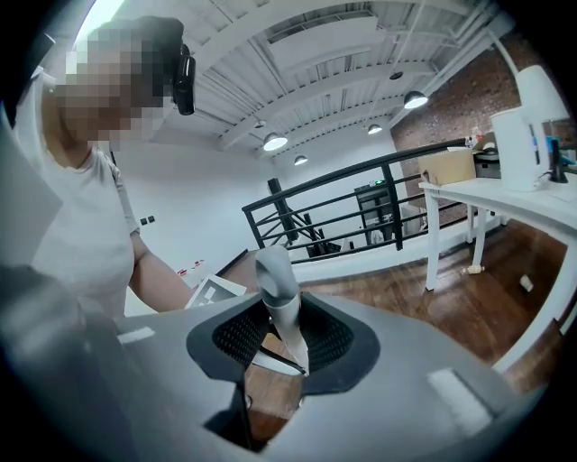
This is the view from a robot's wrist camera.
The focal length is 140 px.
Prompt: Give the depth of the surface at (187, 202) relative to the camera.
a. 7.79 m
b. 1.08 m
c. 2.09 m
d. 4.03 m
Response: c. 2.09 m

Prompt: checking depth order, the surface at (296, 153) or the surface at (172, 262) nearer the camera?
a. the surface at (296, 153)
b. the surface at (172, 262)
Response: b. the surface at (172, 262)

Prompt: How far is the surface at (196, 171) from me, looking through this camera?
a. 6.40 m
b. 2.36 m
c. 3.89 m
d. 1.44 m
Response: b. 2.36 m

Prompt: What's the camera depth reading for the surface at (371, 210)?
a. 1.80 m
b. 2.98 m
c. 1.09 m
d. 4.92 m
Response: c. 1.09 m

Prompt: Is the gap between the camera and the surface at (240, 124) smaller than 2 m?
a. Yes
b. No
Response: b. No

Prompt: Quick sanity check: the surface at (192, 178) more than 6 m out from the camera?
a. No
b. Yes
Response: a. No

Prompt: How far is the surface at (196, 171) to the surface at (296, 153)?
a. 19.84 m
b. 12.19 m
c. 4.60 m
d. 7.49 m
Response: c. 4.60 m

